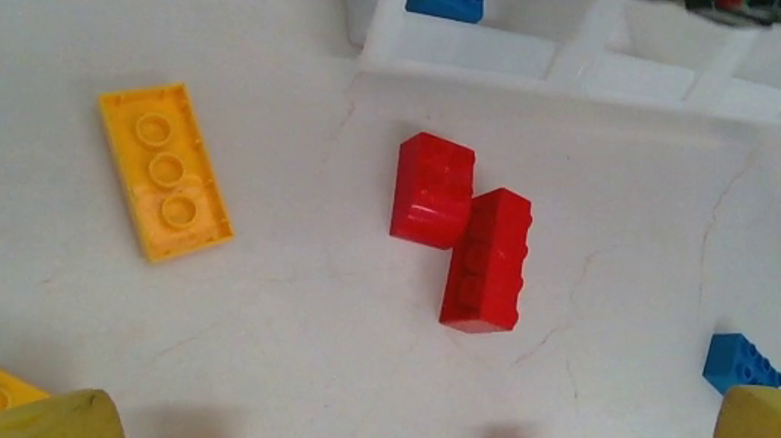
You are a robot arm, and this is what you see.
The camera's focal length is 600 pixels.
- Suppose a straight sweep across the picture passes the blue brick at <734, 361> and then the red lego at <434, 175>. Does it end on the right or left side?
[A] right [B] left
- [B]
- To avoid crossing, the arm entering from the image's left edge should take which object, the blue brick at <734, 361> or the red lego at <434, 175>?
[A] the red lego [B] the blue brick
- [A]
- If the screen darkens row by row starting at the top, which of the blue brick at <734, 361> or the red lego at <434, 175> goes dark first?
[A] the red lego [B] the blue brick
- [A]
